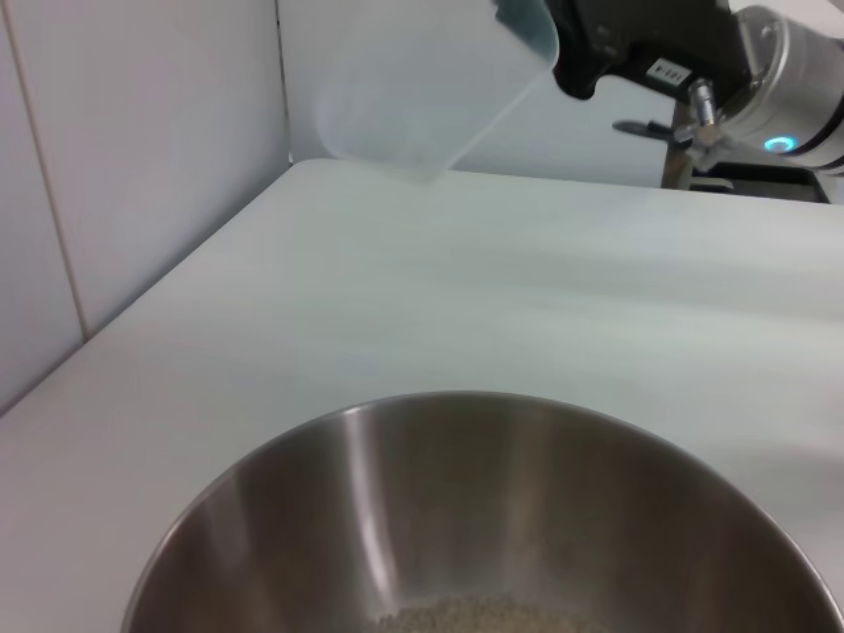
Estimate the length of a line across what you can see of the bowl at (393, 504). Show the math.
Actual size ~ 20.0 cm
Edge pixels: (185, 512), (762, 512)
Size in pixels = 762 - 185 = 577 px
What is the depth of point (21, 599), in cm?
37.0
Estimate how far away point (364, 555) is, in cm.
34.3
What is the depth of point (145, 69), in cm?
58.6
